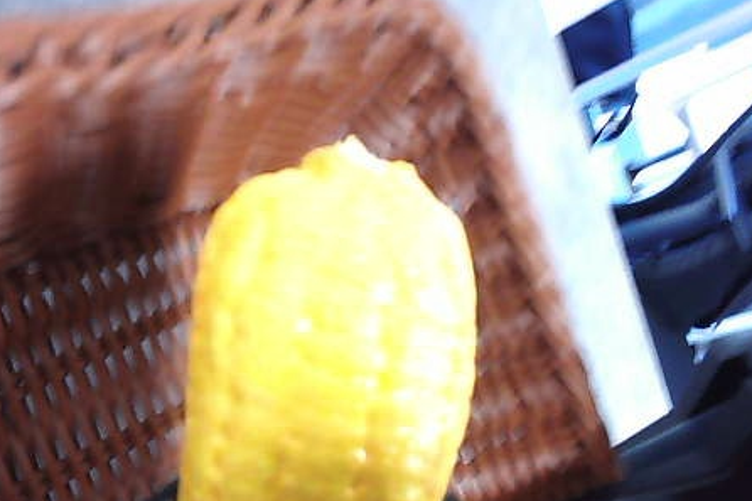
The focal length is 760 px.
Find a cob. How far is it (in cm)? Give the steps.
Position in the image: (319, 449)
Edge pixels: (183, 438), (458, 458)
Span in pixels = sqrt((458 - 183)**2 + (458 - 438)**2) = 276 px
True span ~ 4.3 cm
Distance = focal length * true span / span in pixels = 760 * 4.3 / 276 = 11.8 cm
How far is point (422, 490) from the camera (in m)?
0.12
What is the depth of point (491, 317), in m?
0.25
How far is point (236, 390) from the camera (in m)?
0.11
